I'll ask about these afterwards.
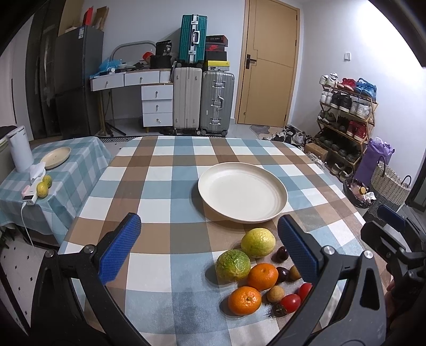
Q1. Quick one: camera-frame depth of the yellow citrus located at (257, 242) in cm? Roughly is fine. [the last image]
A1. 21 centimeters.

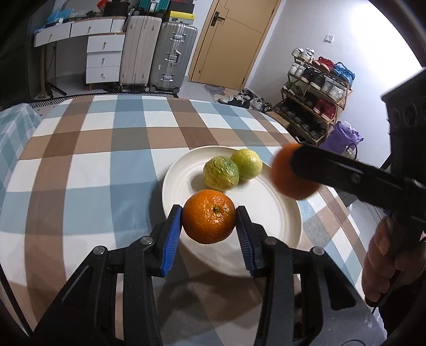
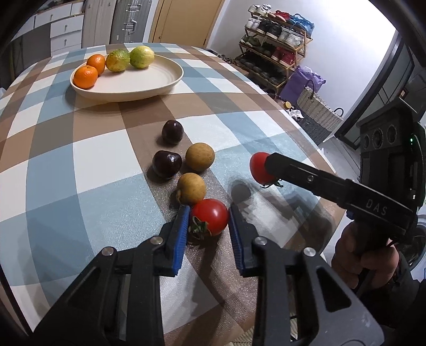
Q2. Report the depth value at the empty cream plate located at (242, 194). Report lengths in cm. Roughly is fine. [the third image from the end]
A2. 36 centimeters.

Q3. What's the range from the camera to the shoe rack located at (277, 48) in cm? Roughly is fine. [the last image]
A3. 114 centimeters.

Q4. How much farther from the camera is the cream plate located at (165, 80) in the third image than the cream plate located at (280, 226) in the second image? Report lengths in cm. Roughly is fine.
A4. 4 centimeters.

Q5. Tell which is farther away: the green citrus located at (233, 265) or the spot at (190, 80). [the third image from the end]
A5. The spot at (190, 80).

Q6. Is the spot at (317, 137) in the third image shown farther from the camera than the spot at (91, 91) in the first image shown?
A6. No.

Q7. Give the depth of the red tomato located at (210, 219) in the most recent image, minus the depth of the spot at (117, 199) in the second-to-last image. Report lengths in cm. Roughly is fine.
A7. -6 centimeters.

